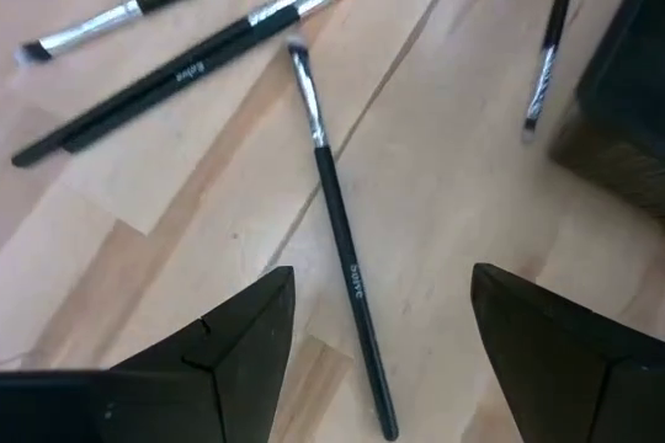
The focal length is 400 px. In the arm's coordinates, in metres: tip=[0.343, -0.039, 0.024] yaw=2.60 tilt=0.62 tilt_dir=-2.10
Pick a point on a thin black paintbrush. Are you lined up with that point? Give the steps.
Thin black paintbrush: at (299, 54)
Where the gripper would land if lowered straight down: (385, 299)
Error right in the image ~ -0.033 m
Error up in the image ~ 0.097 m
Image right, in the arm's axes = (cos(yaw), sin(yaw)) = (cos(2.60), sin(2.60)) = (-0.857, 0.516)
Image up, in the arm's axes = (-sin(yaw), cos(yaw)) = (-0.516, -0.857)
Move = error right * image right + error up * image up = -0.033 * (-0.857, 0.516) + 0.097 * (-0.516, -0.857) = (-0.022, -0.100) m
Target = tip + move = (0.343, -0.039) + (-0.022, -0.100) = (0.321, -0.139) m
Length of the move = sqrt((-0.022)**2 + (-0.100)**2) = 0.102 m
Lined up (within 0.02 m)? 0.102 >= 0.02, so no
